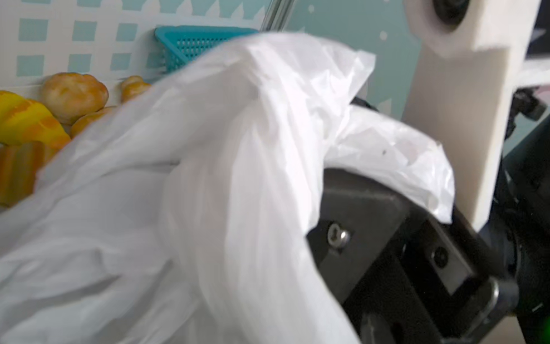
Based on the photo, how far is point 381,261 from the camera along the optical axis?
0.120 m

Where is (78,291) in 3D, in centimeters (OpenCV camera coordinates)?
(-4.6, 2.6, 10.4)

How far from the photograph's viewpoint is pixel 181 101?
0.295 ft

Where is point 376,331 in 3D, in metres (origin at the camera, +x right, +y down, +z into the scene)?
(0.023, 0.033, 0.086)

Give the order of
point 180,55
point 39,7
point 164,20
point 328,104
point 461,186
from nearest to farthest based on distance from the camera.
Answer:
point 328,104, point 461,186, point 39,7, point 180,55, point 164,20

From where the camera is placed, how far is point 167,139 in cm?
9.4

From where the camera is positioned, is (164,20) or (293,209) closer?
(293,209)

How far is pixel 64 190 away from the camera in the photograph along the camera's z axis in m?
0.100

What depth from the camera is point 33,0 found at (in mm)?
493

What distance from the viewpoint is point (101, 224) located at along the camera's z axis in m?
0.100

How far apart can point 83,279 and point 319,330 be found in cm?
6.5

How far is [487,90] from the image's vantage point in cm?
9.7

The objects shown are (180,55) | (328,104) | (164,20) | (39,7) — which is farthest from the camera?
(164,20)

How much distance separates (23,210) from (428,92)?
0.117 metres

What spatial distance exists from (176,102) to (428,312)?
0.305 feet

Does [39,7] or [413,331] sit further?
[39,7]

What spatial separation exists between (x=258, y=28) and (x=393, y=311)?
0.749m

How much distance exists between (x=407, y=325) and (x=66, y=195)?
9.8cm

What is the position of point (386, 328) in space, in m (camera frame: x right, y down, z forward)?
(0.026, 0.033, 0.088)

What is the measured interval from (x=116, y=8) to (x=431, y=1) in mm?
565

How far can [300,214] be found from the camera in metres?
0.074

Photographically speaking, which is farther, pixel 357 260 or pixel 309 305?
pixel 357 260

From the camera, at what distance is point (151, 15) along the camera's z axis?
23.98 inches
